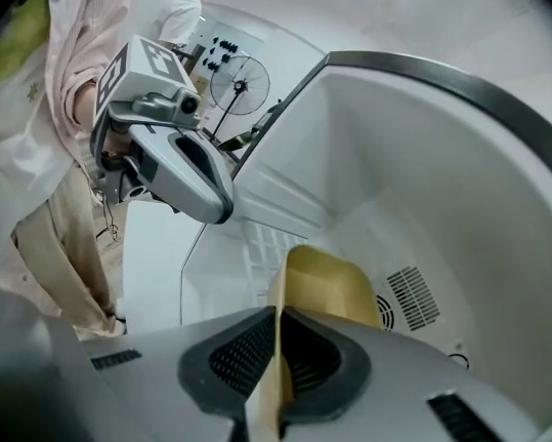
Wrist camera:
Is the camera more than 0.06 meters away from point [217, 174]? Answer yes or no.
yes
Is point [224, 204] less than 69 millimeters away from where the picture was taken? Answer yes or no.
no
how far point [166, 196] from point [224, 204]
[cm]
4.3 centimeters
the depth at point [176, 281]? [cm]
31.2 centimeters
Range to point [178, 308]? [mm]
276 millimeters
